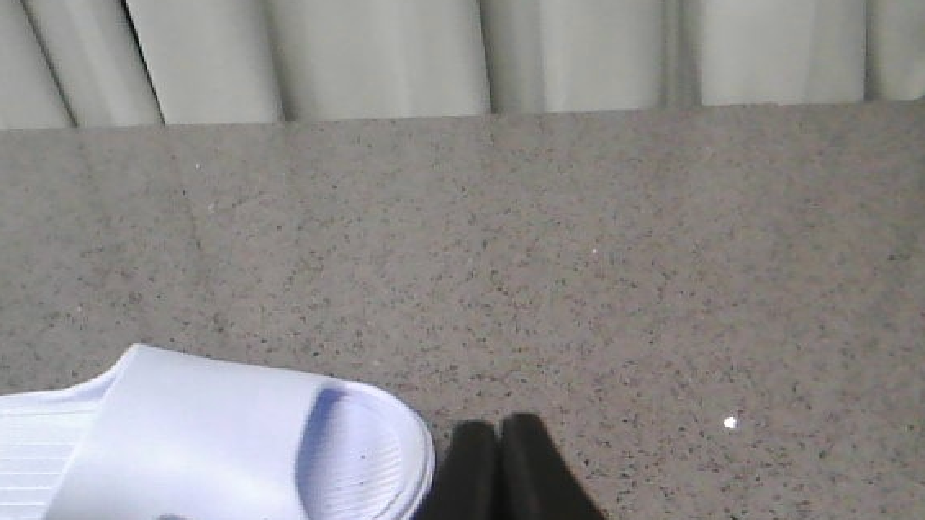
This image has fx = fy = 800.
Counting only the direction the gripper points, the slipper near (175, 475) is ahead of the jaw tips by 14.2cm.
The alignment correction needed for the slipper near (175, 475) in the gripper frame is 11.3cm to the left and 9.9cm down.
